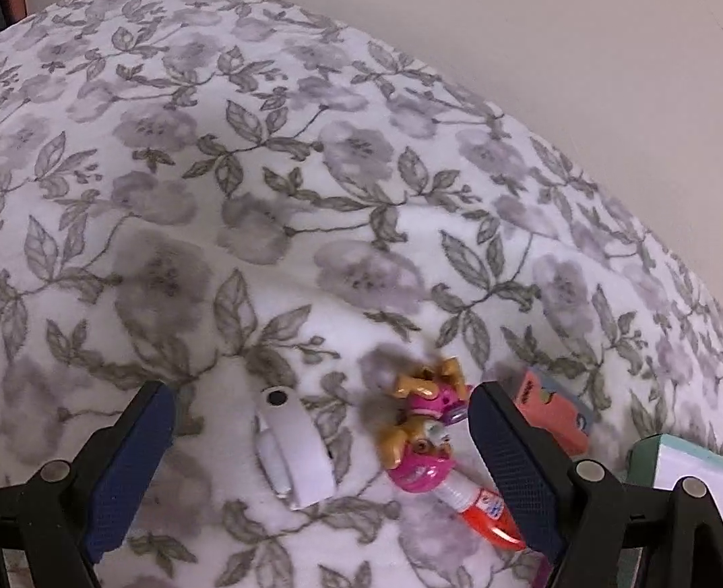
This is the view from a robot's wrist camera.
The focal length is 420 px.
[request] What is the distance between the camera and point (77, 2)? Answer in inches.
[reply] About 14.3 inches.
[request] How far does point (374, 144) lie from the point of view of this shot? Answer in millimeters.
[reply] About 338 millimeters.
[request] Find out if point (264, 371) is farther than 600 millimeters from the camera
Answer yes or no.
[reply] No.
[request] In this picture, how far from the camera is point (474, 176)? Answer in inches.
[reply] About 13.9 inches.
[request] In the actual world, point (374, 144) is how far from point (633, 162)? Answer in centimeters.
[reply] About 30.6 centimeters.
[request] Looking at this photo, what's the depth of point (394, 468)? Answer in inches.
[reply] About 8.0 inches.
